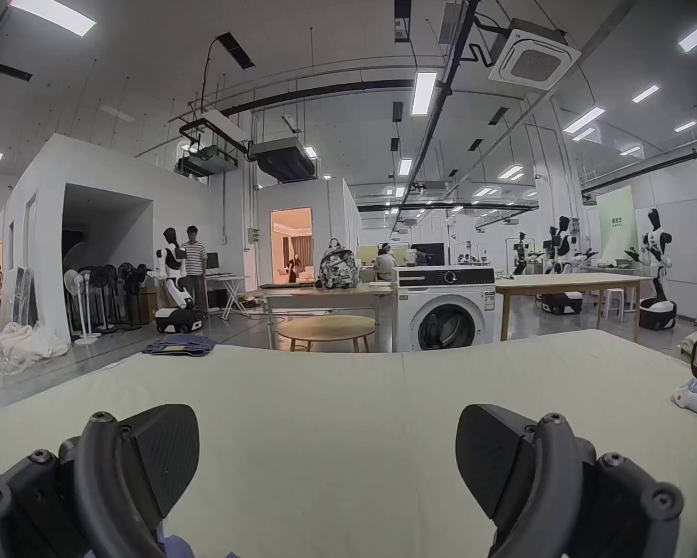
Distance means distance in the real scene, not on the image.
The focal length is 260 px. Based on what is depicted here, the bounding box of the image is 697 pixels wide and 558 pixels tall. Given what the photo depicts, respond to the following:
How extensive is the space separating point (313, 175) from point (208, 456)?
22.132ft

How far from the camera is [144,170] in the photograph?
11.657ft

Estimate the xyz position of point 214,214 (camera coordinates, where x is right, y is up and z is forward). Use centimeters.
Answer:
(-330.9, 164.2, 574.6)

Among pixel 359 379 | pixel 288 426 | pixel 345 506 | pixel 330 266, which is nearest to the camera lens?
pixel 345 506

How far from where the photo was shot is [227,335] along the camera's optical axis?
3171 millimetres

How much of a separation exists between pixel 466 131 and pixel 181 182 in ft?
27.667

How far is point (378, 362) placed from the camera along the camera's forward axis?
0.835 metres

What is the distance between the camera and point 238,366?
77.3cm

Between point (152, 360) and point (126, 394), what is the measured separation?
0.277 metres

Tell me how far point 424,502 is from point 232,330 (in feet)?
12.300

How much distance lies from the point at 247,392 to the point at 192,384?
17.0 cm

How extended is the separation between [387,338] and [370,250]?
243.77 inches

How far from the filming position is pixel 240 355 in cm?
87.8

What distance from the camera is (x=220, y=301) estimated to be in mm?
5144

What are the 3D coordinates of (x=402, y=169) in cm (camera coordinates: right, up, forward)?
(158.8, 310.9, 694.4)

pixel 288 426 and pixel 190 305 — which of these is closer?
pixel 288 426

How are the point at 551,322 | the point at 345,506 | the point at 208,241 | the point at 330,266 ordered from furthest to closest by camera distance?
the point at 208,241
the point at 551,322
the point at 330,266
the point at 345,506

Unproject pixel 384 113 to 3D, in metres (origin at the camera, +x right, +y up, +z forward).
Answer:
(1.116, 4.664, 6.369)

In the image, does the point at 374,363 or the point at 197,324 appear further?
the point at 197,324

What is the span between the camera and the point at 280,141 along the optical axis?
4.799m

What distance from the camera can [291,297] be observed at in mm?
1562

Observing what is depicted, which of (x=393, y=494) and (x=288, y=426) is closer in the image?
(x=393, y=494)

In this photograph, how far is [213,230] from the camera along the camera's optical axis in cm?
567.2
